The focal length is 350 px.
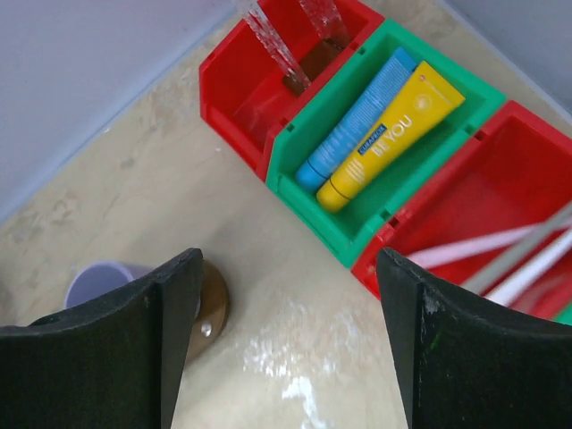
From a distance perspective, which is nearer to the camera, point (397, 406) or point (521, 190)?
point (521, 190)

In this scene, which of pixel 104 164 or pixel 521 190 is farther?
pixel 104 164

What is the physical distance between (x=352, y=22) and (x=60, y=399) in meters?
0.348

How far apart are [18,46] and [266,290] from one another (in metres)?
0.364

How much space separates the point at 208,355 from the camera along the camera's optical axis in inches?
15.08

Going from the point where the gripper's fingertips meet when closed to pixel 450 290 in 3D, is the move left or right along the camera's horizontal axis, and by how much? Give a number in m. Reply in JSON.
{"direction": "right", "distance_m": 0.045}

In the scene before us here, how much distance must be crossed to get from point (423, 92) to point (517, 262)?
0.152m

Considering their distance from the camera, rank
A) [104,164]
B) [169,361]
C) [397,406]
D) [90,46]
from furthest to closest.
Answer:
[104,164] → [90,46] → [397,406] → [169,361]

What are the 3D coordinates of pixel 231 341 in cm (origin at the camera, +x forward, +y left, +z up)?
(37.7, 6.6, -13.2)

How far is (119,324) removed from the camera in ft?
0.256

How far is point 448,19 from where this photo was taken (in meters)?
0.361

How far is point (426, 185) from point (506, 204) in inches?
4.01

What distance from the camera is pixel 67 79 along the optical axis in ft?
1.378

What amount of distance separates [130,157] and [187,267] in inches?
15.63

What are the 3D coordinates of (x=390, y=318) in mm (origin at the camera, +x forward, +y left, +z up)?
(130, -37, -37)

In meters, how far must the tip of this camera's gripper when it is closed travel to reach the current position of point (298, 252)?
0.221

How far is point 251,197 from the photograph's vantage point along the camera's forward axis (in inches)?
15.67

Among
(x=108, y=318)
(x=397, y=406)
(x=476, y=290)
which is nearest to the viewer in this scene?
(x=108, y=318)

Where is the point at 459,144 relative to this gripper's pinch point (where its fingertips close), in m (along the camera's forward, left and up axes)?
(0.111, -0.127, 0.072)

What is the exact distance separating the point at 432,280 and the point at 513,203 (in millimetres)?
255

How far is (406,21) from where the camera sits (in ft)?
1.228

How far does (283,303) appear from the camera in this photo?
1.199 feet

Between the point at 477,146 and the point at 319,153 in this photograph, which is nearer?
the point at 477,146

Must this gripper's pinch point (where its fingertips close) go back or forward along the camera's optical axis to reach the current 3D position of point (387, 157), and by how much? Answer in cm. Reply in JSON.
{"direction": "forward", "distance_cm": 15.9}

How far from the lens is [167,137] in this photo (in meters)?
0.452

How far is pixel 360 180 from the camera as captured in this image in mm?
321

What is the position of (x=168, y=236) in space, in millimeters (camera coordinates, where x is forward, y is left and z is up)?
(426, 150, -21)
